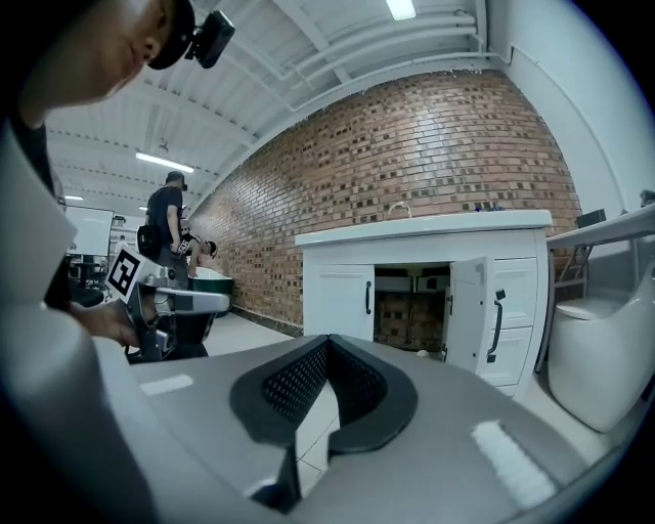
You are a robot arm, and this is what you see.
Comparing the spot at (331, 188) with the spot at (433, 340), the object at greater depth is the spot at (331, 188).
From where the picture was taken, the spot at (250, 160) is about 2.1 m away.
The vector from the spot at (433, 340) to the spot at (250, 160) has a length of 3.1 m.
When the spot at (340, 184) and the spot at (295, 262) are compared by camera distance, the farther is the spot at (295, 262).
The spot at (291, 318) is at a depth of 1.4 m.
